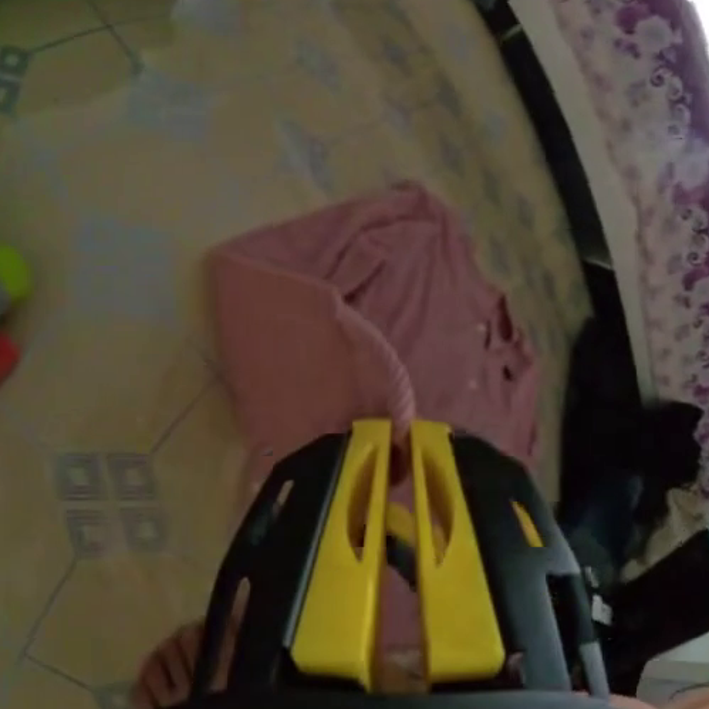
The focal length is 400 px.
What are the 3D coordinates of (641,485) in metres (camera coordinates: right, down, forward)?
(0.738, 0.317, 0.823)

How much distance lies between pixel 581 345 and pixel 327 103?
944 mm

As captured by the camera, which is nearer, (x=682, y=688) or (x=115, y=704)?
(x=115, y=704)

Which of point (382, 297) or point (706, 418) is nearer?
point (382, 297)

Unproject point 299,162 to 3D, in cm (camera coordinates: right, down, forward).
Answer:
(-5.9, -19.3, 38.8)

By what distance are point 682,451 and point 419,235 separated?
109.4 cm

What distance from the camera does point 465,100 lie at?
70.1 centimetres

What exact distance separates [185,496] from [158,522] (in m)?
0.027

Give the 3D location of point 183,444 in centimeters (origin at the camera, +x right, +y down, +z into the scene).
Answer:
(-12.6, 6.1, 27.7)

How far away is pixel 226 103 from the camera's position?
13.19 inches

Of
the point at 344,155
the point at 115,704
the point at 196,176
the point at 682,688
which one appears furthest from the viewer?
the point at 682,688

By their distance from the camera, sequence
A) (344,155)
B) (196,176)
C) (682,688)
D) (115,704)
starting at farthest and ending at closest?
(682,688)
(344,155)
(196,176)
(115,704)

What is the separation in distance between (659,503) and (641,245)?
70.9 cm

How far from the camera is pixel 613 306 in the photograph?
1.010 meters

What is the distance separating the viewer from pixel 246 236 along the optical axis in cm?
34.2

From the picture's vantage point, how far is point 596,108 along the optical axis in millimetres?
678

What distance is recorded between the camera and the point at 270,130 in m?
0.367

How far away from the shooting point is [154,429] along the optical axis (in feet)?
0.864

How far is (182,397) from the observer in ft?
0.938

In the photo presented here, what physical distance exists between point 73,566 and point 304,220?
345 mm

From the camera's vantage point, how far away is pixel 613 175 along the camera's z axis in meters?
0.744

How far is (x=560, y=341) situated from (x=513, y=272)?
0.320 m
